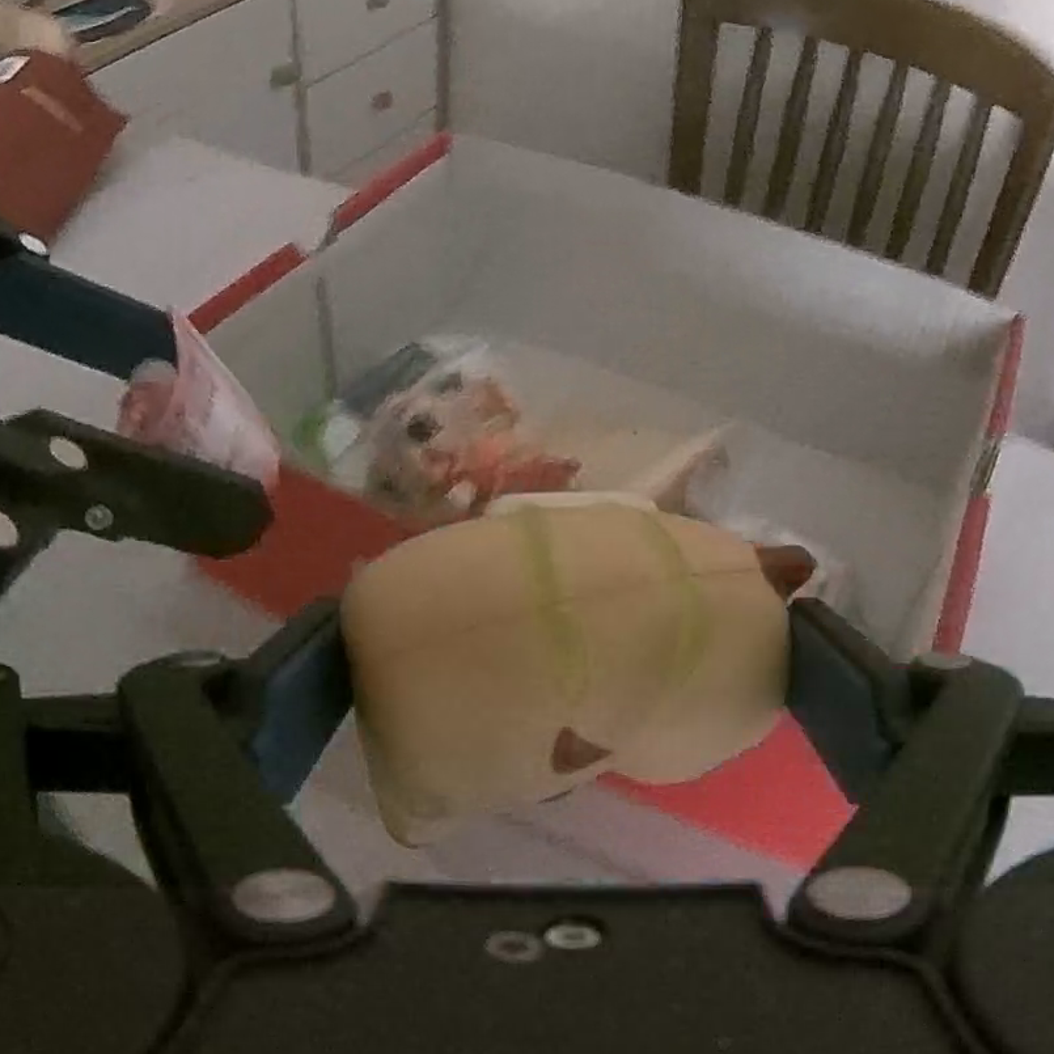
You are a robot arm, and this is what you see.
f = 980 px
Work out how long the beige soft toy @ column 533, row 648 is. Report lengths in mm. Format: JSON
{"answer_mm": 59}
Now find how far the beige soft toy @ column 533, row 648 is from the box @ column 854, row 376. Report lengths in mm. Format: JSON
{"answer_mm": 336}
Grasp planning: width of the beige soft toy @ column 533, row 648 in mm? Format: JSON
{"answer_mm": 39}
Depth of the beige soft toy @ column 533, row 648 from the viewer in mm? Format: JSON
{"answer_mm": 118}
